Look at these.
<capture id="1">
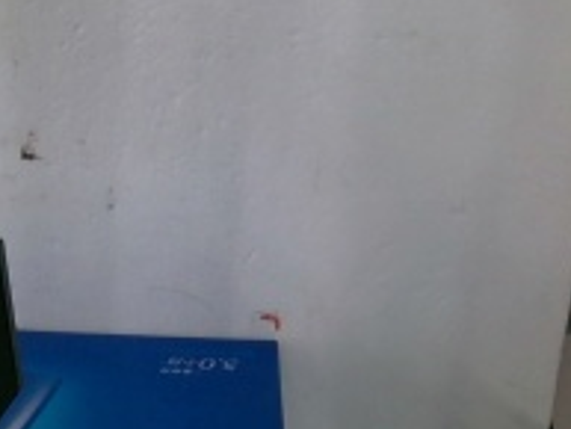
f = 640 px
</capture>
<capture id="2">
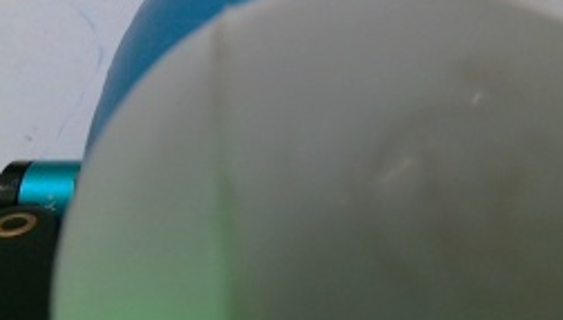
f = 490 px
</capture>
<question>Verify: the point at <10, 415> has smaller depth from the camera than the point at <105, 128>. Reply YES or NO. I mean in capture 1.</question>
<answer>YES.</answer>
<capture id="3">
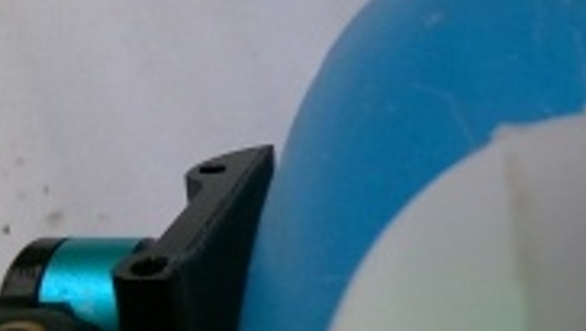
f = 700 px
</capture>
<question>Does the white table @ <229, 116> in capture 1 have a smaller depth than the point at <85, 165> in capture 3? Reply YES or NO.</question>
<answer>NO.</answer>
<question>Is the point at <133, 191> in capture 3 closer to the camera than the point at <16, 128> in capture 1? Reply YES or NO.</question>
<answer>YES.</answer>
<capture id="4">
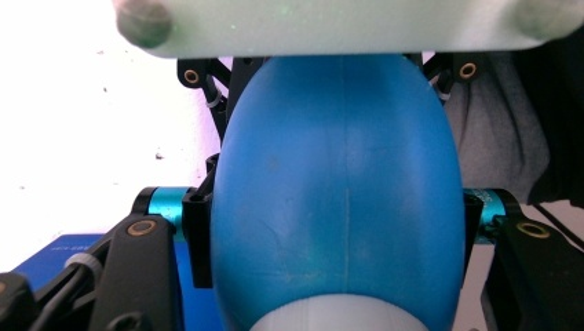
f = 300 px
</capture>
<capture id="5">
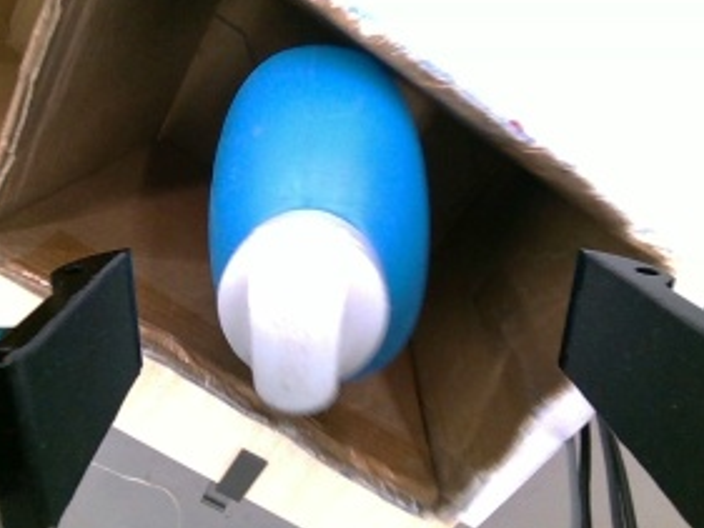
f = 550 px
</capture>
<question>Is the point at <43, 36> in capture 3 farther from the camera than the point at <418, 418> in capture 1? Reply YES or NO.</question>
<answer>NO.</answer>
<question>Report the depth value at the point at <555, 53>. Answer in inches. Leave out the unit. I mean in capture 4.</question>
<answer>11.1</answer>
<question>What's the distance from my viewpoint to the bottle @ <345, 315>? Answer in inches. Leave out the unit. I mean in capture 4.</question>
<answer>2.2</answer>
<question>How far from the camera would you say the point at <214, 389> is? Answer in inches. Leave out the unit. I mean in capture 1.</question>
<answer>10.1</answer>
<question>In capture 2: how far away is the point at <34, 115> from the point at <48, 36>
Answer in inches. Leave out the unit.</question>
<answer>1.8</answer>
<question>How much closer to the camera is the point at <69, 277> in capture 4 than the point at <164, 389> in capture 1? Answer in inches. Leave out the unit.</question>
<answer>7.4</answer>
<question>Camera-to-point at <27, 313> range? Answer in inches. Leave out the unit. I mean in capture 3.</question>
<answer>3.7</answer>
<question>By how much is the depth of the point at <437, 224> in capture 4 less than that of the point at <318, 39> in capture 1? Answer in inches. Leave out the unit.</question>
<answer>8.5</answer>
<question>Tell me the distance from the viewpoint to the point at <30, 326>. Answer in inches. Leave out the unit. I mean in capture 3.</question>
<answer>3.5</answer>
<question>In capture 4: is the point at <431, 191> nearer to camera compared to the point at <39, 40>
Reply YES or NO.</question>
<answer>YES.</answer>
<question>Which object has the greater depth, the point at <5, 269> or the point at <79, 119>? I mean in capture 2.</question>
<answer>point at <79, 119></answer>
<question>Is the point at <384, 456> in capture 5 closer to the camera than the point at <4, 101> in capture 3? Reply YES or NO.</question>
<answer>YES.</answer>
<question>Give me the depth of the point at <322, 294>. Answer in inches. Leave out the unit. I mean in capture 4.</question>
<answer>2.4</answer>
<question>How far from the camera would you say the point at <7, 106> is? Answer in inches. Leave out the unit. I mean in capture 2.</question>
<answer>9.7</answer>
